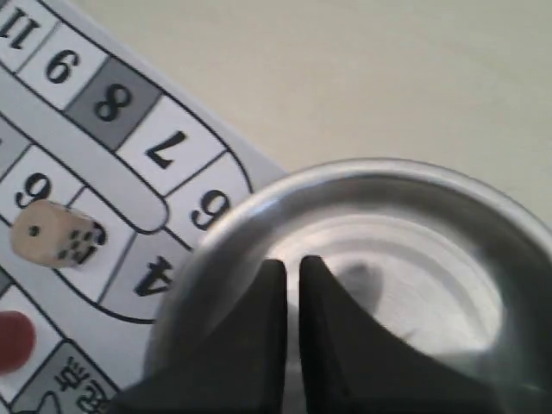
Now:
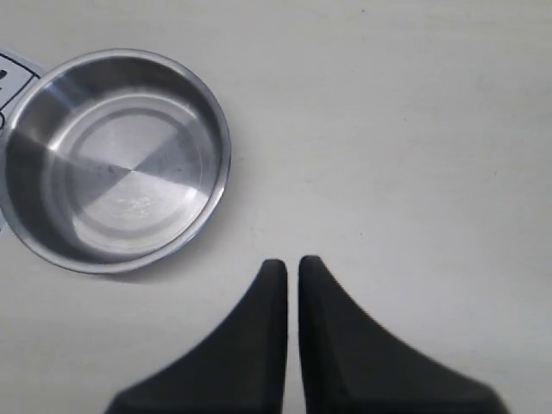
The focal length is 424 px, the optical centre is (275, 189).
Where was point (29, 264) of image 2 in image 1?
out of view
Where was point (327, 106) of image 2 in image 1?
out of view
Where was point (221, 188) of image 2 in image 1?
out of view
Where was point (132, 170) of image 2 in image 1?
hidden
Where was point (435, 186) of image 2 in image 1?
out of view
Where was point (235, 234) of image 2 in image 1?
out of view
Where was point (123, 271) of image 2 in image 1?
out of view
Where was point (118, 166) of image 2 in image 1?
hidden
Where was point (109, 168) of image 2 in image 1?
hidden
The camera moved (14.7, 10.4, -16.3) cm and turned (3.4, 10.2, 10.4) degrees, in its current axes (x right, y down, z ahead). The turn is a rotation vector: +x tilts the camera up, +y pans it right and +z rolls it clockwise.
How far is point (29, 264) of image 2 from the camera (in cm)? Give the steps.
Match in image 1: out of view, so can't triangulate
Estimated depth: about 35.4 cm
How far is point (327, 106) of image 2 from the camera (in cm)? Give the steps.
Match in image 1: out of view, so can't triangulate
Estimated depth: about 37.9 cm
